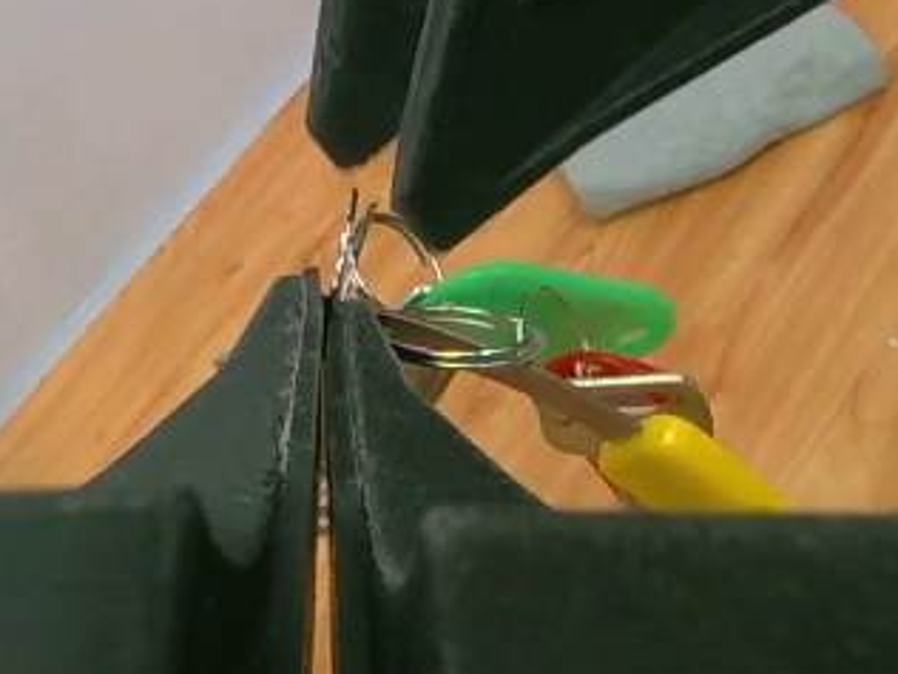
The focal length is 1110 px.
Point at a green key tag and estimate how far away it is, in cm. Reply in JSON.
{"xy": [581, 308], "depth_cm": 16.6}
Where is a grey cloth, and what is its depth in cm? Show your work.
Location: (814, 66)
Endpoints: (581, 197), (869, 37)
Size in the image = sqrt((869 - 581)**2 + (197 - 37)**2) = 329 px
Physical size ~ 19.2 cm
Distance = focal length * physical size / size in the image = 1110 * 19.2 / 329 = 64.8 cm
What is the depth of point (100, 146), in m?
0.841
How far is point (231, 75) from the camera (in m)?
0.907
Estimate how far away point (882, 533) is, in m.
0.034
